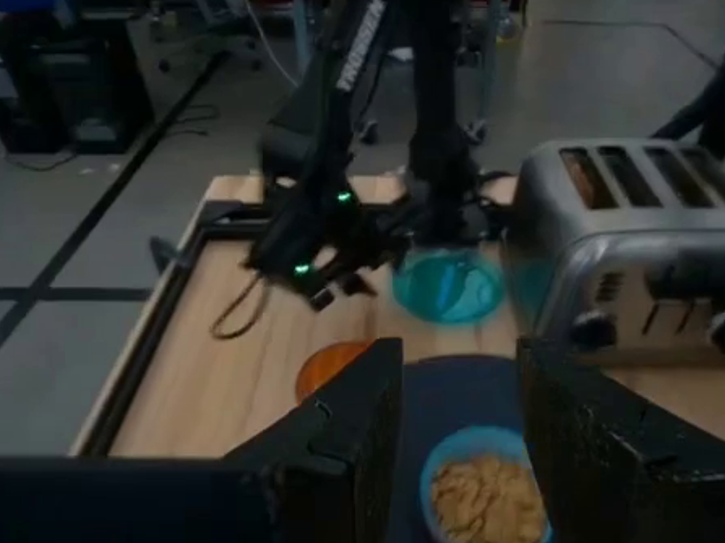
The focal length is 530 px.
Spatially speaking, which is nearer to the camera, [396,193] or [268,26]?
[396,193]

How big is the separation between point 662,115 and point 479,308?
299.8 centimetres

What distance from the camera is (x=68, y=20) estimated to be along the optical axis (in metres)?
2.885

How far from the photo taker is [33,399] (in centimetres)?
172.2

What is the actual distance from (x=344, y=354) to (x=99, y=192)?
2521 mm

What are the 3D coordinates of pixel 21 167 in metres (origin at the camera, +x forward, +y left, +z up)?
(2.854, 1.716, 0.527)

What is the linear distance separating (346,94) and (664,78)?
3790 millimetres

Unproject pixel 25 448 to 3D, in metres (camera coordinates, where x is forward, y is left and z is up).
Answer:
(1.593, 0.950, -0.502)

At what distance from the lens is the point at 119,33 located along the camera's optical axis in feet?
9.355

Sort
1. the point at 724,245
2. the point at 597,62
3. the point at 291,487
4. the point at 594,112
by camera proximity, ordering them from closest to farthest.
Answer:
1. the point at 291,487
2. the point at 724,245
3. the point at 594,112
4. the point at 597,62

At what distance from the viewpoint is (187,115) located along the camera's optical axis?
327.0cm

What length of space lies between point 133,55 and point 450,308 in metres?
2.946

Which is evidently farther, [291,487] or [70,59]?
[70,59]

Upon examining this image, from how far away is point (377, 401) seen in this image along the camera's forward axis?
74 mm

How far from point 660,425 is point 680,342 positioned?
60.1 centimetres

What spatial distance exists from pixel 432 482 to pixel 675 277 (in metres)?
0.318

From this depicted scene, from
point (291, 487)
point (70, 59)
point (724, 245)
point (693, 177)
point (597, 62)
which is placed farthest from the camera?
point (597, 62)

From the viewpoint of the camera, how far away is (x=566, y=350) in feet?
1.907

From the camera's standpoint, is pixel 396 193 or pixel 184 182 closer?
pixel 396 193

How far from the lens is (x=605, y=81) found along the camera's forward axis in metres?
3.388

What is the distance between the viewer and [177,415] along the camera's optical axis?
58.9 centimetres

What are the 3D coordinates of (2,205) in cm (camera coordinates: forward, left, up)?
(259.2, 164.1, 30.6)

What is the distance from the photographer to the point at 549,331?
573 millimetres
